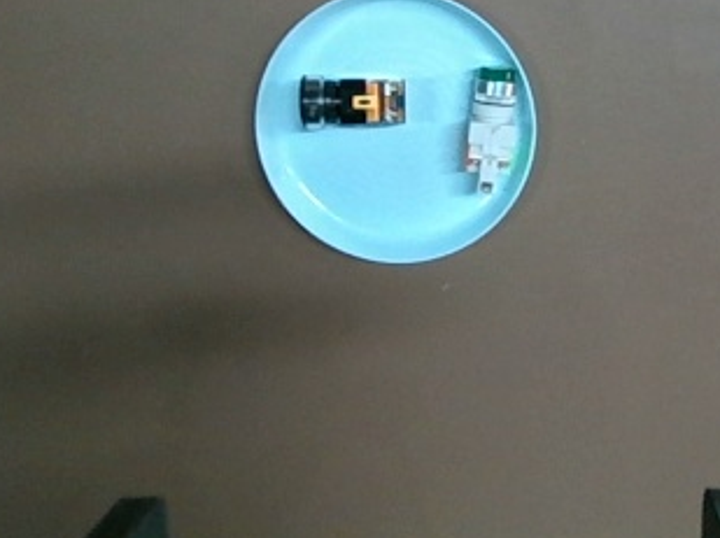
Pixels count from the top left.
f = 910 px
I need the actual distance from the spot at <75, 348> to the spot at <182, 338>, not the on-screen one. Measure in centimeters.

The distance is about 8 centimeters.

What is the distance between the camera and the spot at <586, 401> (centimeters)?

The camera is 66 centimeters from the spot at <586, 401>.

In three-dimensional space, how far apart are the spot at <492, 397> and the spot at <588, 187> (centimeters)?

I'd say 17 centimeters.

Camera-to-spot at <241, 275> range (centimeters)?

Estimated at 66 centimeters.

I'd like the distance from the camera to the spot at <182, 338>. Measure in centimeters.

About 68 centimeters.

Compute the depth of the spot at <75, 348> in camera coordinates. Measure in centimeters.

It's 70 centimeters away.

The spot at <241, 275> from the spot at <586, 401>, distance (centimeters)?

Estimated: 26 centimeters.

